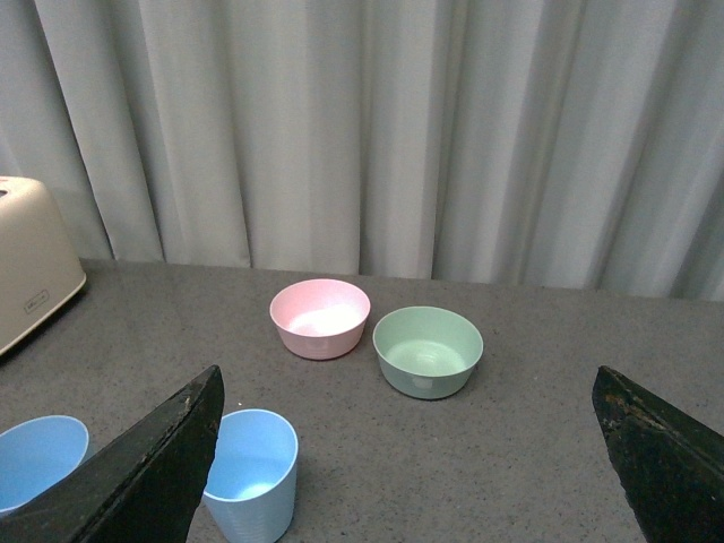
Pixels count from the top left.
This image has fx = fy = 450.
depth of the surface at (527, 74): 54.4 centimeters
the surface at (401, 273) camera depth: 70.3 centimeters
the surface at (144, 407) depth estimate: 45.9 centimeters
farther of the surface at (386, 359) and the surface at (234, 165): the surface at (234, 165)
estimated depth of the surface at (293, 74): 55.4 centimeters
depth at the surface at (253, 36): 55.5 centimeters
